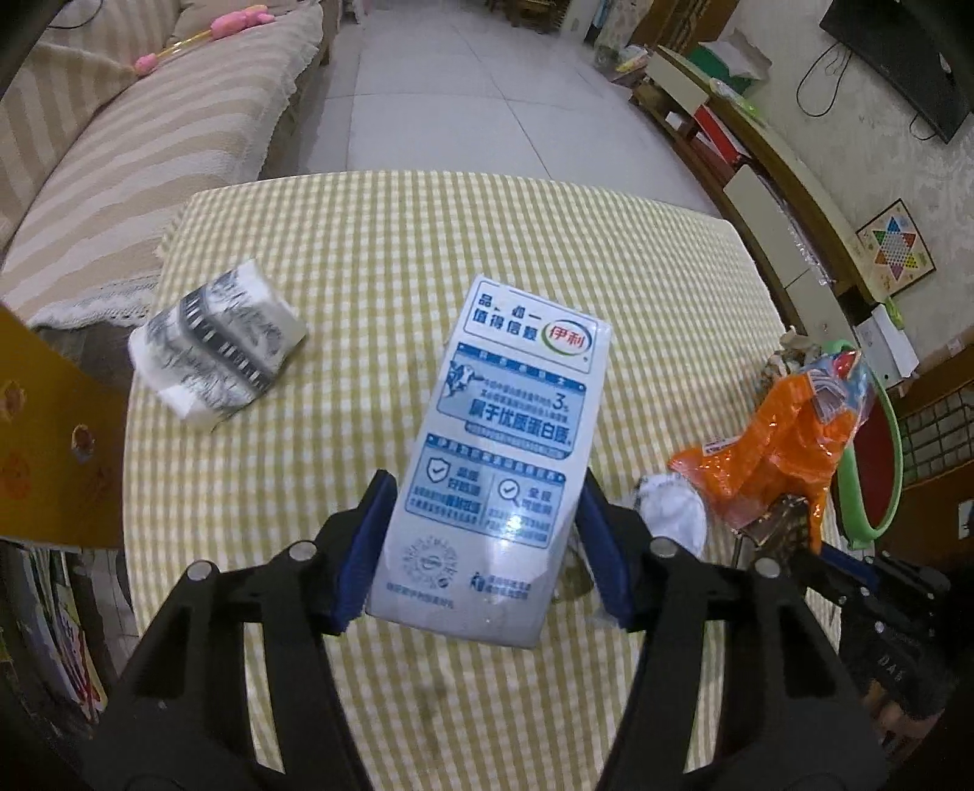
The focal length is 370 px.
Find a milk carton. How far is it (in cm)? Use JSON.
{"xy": [506, 451], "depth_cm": 10.9}
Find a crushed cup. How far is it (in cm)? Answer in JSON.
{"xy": [220, 353], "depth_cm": 14.5}
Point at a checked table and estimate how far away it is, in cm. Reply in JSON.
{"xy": [378, 256], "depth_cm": 21.8}
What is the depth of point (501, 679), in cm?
14.3
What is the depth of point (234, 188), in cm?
21.7
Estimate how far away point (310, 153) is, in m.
0.855
